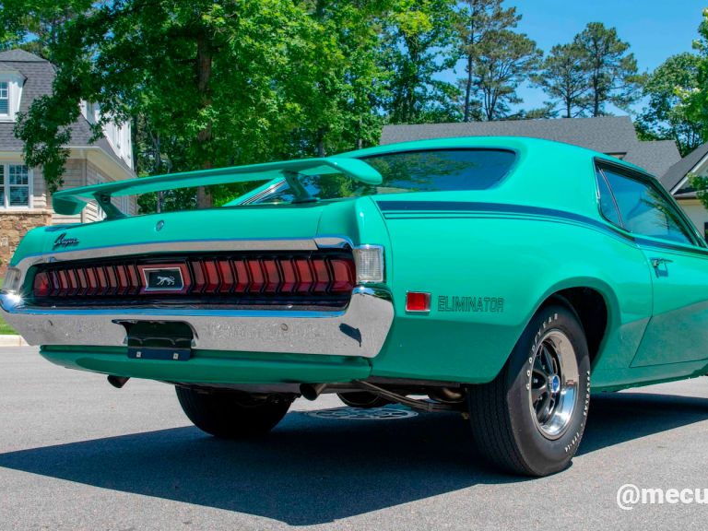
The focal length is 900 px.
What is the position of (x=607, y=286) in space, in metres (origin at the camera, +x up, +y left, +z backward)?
(-0.10, -1.22, -4.28)

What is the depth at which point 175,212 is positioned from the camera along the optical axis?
152 inches

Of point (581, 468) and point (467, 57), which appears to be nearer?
point (581, 468)

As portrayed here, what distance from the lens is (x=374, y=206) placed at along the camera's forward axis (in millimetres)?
3379

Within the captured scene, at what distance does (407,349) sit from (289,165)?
90 centimetres

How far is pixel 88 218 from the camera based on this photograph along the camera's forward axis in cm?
3251

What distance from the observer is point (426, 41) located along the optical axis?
175 ft

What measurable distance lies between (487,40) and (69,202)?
63.7m

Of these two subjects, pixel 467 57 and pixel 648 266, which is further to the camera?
pixel 467 57

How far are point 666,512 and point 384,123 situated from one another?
172ft

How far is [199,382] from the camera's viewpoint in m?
3.79

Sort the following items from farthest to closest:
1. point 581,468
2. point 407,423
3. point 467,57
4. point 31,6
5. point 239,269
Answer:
point 467,57 → point 31,6 → point 407,423 → point 581,468 → point 239,269

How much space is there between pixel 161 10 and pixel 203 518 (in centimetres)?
1988

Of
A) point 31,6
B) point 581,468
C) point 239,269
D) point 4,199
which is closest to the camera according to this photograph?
point 239,269

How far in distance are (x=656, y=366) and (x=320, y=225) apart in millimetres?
2528

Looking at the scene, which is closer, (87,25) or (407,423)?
(407,423)

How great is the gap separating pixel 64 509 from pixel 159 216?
125cm

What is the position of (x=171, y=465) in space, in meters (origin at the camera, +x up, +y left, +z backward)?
(-0.97, 0.89, -4.43)

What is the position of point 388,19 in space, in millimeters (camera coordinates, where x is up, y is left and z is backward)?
(7384, -1042, -27075)

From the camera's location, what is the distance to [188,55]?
22152mm

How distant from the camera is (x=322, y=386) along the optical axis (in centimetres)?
368

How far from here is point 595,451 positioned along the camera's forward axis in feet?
15.6

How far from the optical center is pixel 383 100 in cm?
5535
